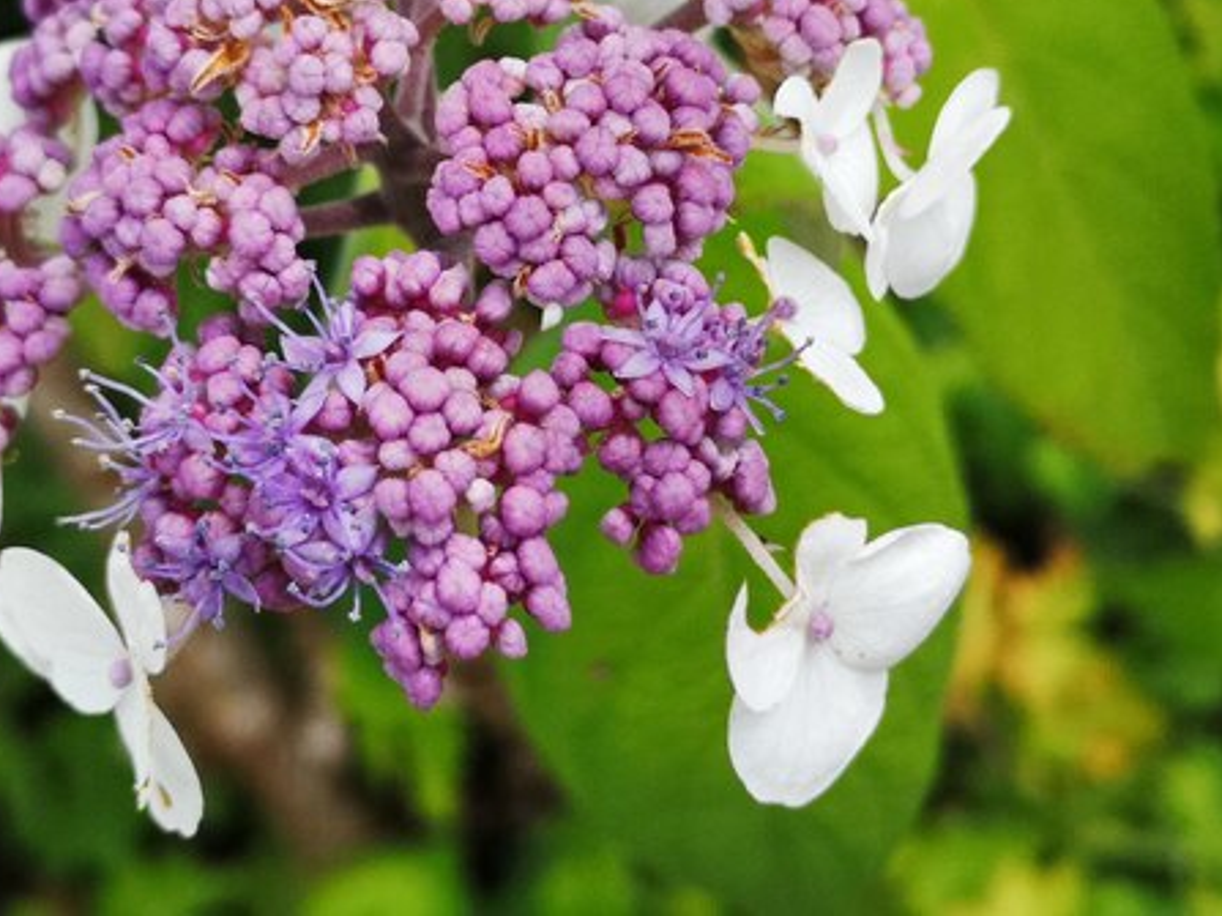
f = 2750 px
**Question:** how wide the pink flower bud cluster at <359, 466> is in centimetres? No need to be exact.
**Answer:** 4

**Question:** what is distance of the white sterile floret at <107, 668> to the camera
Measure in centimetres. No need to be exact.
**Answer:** 24

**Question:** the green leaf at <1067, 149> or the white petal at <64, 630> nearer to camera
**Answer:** white petal

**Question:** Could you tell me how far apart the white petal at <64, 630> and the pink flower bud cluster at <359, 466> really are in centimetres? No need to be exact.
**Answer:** 3

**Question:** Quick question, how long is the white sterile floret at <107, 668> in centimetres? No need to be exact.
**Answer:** 3

